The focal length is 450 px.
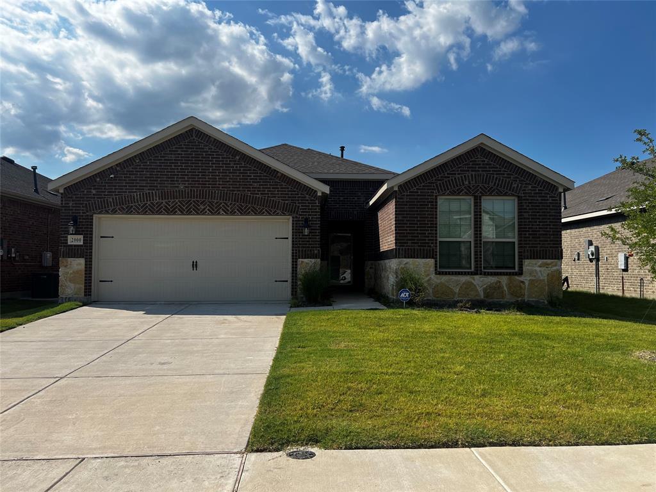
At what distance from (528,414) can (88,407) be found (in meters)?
4.18

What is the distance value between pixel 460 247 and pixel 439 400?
763 centimetres

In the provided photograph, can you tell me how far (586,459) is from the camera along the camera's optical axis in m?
3.32

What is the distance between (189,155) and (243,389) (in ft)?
28.6

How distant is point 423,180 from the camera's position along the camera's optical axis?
11.4 metres

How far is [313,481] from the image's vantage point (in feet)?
9.93

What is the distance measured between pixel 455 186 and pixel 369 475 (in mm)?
9306

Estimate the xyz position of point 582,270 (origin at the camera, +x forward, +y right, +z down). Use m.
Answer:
(17.27, 9.80, 0.95)

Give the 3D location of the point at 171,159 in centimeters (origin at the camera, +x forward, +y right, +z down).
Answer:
(1209, -423, -234)

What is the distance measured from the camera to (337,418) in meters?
3.90

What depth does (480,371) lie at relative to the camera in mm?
5270

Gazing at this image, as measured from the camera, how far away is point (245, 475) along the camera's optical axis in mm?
3113

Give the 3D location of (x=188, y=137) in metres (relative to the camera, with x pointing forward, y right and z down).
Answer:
(12.20, -3.80, -2.96)

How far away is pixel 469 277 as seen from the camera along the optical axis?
11258 mm

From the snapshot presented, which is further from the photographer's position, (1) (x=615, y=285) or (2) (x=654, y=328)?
(1) (x=615, y=285)

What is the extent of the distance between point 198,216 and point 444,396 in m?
9.27

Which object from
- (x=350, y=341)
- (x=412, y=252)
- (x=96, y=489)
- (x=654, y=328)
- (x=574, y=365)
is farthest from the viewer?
(x=412, y=252)

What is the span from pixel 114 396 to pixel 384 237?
943cm

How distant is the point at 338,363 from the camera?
5523 millimetres

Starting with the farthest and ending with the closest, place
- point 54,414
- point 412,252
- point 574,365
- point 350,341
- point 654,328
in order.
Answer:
point 412,252 > point 654,328 > point 350,341 > point 574,365 > point 54,414

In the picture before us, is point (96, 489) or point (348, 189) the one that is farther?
point (348, 189)

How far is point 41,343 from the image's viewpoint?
23.7ft

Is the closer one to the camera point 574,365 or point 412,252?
point 574,365
